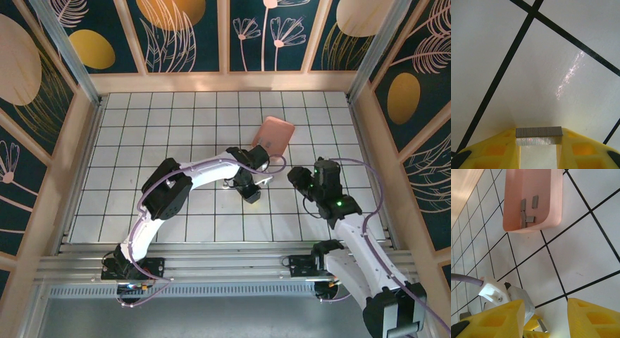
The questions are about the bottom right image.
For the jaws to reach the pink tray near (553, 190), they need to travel 1.5 centimeters to the right, 6.7 centimeters up and 17.6 centimeters forward.
